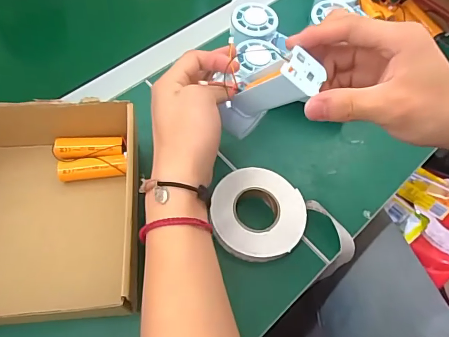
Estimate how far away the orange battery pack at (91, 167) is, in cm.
41.0
